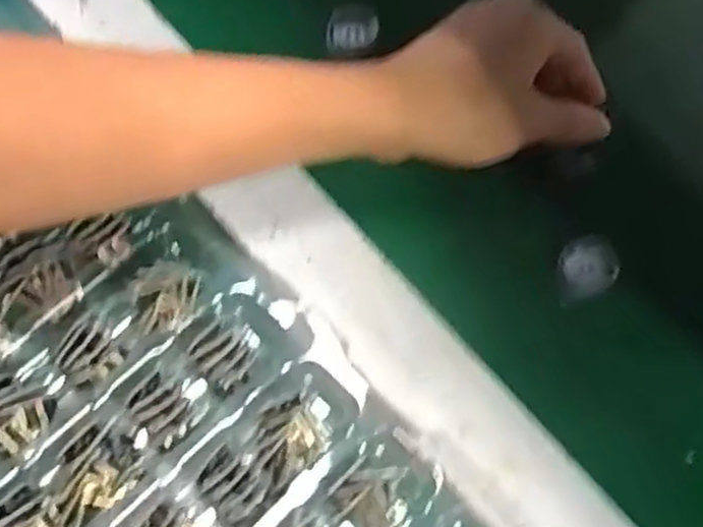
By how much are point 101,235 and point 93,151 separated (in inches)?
2.53

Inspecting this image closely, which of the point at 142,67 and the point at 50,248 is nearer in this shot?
the point at 142,67

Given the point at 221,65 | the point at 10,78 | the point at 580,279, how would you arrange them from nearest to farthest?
1. the point at 10,78
2. the point at 221,65
3. the point at 580,279

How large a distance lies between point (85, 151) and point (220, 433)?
12.4cm

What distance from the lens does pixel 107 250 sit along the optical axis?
353 millimetres

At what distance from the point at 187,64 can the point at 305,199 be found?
0.10 m

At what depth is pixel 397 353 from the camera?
1.225 feet

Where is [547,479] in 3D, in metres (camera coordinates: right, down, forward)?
(0.086, 0.095, 0.356)

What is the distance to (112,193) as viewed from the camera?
0.32 m

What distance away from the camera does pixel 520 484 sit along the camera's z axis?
0.35m

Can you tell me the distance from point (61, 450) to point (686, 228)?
79.0 cm

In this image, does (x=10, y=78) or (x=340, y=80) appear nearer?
(x=10, y=78)

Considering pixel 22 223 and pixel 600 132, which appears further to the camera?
pixel 600 132

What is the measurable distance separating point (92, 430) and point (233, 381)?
0.06 metres

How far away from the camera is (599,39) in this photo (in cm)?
92.4

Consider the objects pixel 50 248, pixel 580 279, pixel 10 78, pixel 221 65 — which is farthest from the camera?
pixel 580 279

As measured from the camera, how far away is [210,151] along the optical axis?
0.33 m

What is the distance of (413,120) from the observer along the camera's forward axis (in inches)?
13.75

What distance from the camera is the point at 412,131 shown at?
35.4 centimetres

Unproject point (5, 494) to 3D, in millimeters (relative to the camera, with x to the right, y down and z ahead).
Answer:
(-135, 90, 305)

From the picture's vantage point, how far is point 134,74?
0.31 meters

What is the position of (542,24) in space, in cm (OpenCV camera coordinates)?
(8.9, -11.1, 38.3)

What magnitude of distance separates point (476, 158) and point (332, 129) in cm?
8.0
